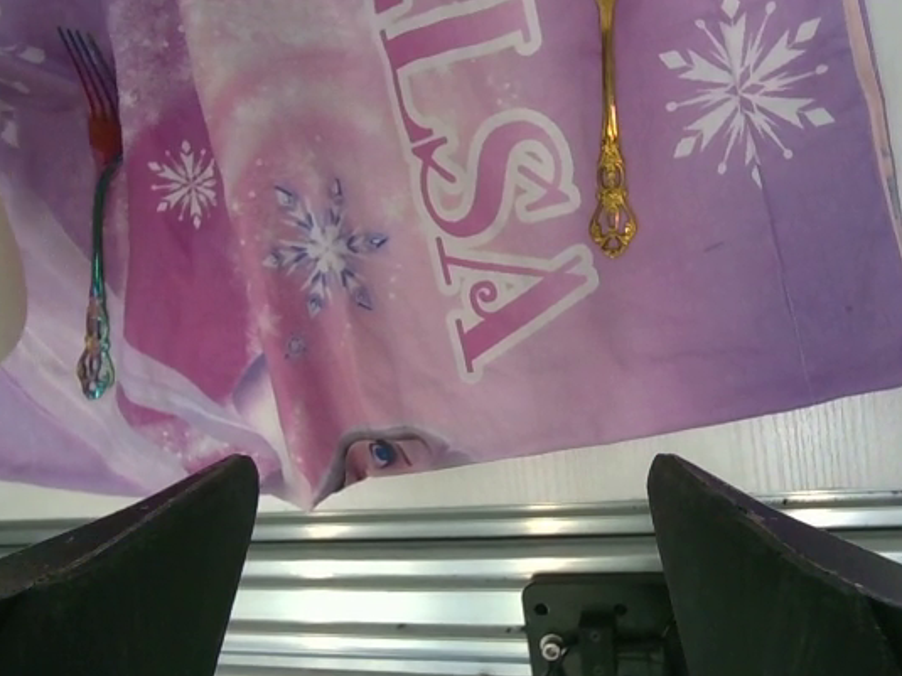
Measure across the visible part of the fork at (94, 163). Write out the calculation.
Actual span ≈ 19.4 cm
Edge pixels: (88, 34), (106, 391)
Apparent span = √((106 − 88)² + (391 − 34)²) = 357 px
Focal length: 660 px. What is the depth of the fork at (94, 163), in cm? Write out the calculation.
Depth = focal length × actual span / apparent span = 660 × 19.4 / 357 = 35.9 cm
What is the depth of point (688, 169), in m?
0.283
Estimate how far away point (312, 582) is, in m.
0.384
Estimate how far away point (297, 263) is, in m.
0.328
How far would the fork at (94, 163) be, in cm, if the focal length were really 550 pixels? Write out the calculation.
Depth = focal length × actual span / apparent span = 550 × 19.4 / 357 = 29.9 cm
